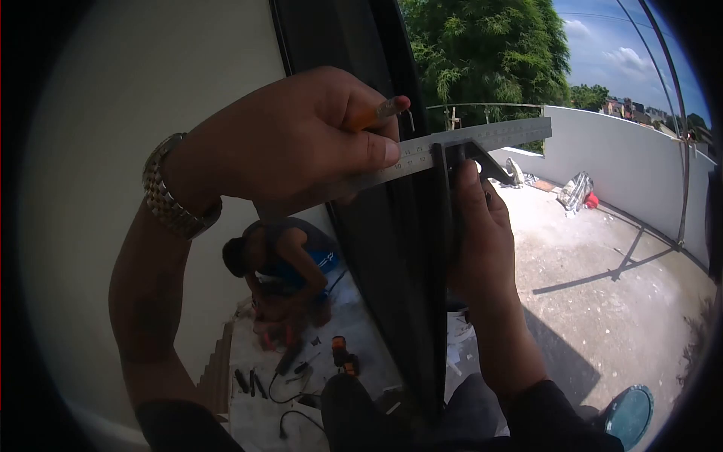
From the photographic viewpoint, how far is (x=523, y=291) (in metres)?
1.25

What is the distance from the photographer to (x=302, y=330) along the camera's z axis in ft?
4.03

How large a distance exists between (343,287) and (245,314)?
81.3 centimetres

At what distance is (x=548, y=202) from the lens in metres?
1.99

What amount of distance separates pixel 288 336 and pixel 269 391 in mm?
365

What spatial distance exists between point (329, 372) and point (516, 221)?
75.90 inches

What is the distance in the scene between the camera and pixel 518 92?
3.25 m

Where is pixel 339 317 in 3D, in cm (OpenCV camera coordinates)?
(-19.9, 57.5, 134.5)

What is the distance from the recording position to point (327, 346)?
1156 millimetres

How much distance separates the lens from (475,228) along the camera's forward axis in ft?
0.56

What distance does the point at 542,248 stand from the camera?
4.839ft

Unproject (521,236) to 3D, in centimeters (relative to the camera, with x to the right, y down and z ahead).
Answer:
(129.0, 10.4, 167.9)

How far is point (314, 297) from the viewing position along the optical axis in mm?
1282

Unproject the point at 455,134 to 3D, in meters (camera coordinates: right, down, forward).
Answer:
(0.066, -0.070, 0.161)

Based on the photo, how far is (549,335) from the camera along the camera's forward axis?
0.89 m

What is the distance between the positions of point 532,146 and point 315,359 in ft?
16.62
